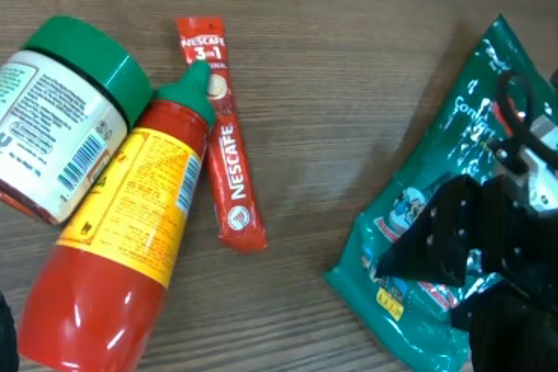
In the picture from the camera on the wrist, what's the up/down difference between the green lid at (65, 38) and the gripper's direction line?
Answer: Up: 0.7 inches
Are the gripper and the red sachet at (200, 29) aligned to within 2 inches? Yes or no?
Answer: Yes
find the forward offset of the red sauce bottle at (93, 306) from the fingertips along the approach axis
Answer: 3.5 inches
can u tell if the green lid at (65, 38) is left or right of gripper
Answer: Left
Which side of the fingers is the red sauce bottle on, and how far over?
Answer: Left: 2.6 inches
